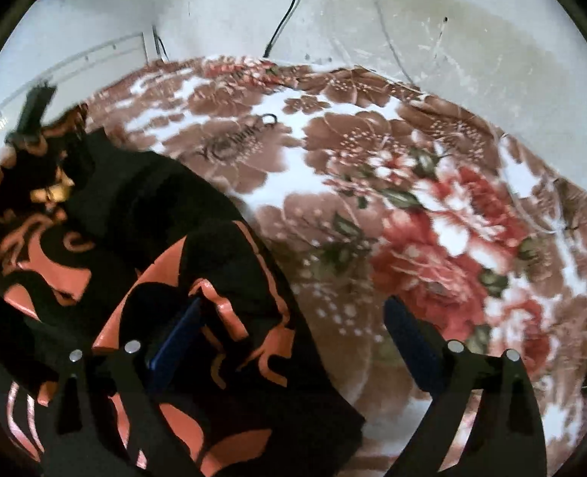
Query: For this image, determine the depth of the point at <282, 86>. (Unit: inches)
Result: 16.9
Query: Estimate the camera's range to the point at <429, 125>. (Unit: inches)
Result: 12.3
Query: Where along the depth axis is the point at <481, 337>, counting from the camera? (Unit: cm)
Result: 14.5
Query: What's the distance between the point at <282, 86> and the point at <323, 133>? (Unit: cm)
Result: 21.4
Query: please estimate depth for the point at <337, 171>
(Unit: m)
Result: 0.270
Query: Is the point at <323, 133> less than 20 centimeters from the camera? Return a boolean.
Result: False
